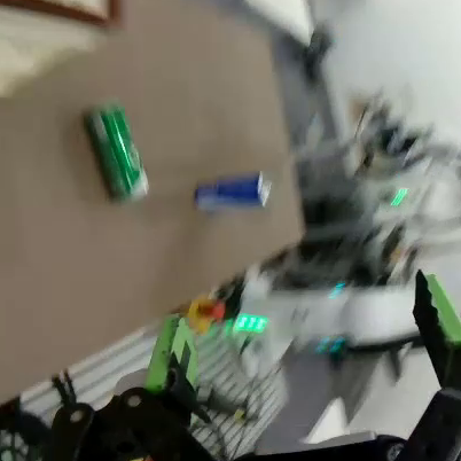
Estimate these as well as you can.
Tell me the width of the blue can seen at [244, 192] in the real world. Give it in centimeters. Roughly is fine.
around 5 centimetres
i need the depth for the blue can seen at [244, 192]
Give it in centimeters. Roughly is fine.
around 68 centimetres
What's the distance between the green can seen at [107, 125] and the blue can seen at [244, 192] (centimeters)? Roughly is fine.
around 25 centimetres
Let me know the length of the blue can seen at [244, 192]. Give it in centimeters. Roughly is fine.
around 13 centimetres
